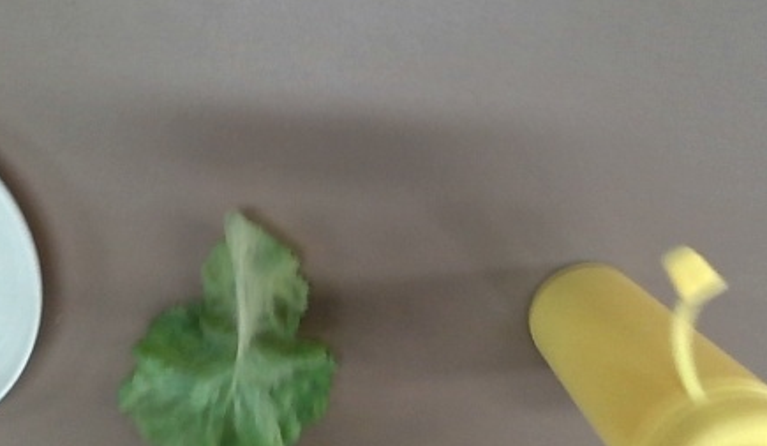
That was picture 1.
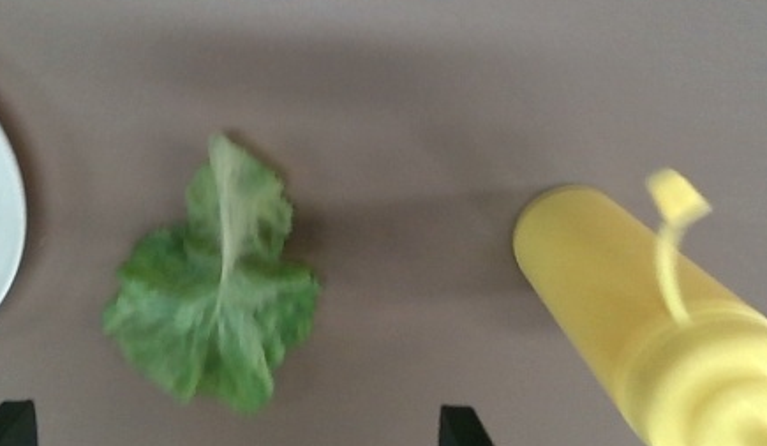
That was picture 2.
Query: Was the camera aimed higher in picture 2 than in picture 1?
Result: no
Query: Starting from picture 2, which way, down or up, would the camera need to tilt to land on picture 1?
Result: up
